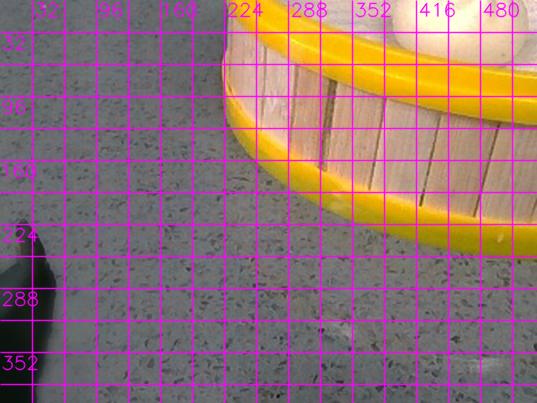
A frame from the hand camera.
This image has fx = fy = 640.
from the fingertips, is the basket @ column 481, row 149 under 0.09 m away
no

